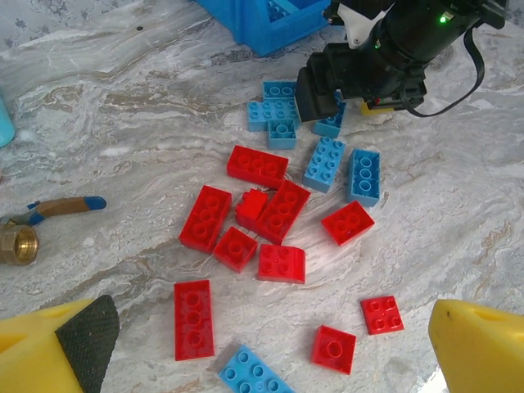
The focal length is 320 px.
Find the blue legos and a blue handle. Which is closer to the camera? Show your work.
Blue legos: pixel (328, 156), depth ≈ 37.3 cm
Blue handle: pixel (95, 203), depth ≈ 33.0 cm
Depths: 33.0 < 37.3
Closer to the camera: blue handle
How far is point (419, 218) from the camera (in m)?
0.363
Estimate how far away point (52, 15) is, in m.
0.478
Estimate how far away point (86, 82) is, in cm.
43.1
